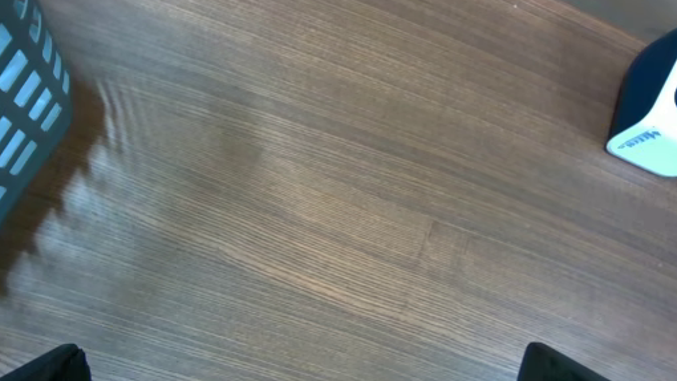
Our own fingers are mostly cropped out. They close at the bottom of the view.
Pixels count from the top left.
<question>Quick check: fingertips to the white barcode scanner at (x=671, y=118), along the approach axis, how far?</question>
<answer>About 300mm</answer>
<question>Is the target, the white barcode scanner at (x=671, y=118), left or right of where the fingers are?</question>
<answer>Right</answer>
